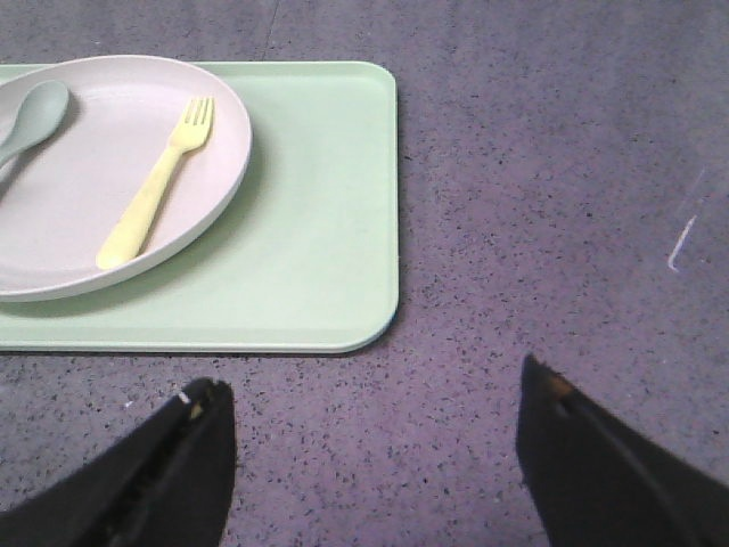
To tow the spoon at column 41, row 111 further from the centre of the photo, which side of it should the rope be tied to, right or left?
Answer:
left
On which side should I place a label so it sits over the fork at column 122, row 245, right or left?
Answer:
left
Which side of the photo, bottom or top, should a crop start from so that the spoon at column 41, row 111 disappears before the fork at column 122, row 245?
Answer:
top
